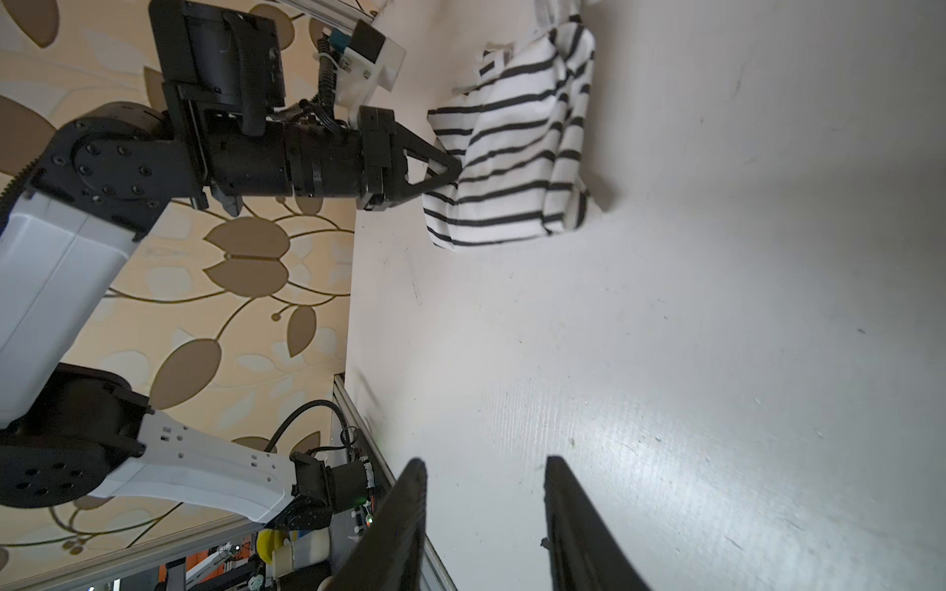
**wrist cam says up or down from the gripper axis for the striped cloth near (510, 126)?**
up

**Please say if the striped cloth is on the left or right of the tool.**
right

